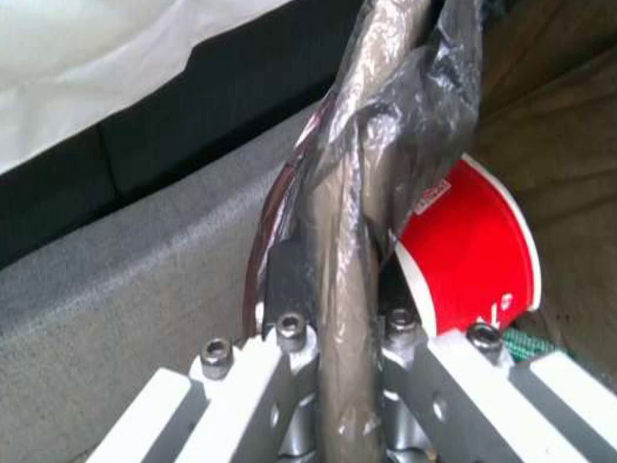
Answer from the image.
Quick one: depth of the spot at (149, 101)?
approximately 26.7 cm
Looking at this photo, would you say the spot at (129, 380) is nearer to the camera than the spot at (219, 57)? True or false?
false
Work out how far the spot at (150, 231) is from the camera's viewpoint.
approximately 29.0 cm
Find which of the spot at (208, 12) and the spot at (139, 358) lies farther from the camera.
the spot at (139, 358)
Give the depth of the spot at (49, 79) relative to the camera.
approximately 17.8 cm
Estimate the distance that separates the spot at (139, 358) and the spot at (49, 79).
approximately 21.0 cm
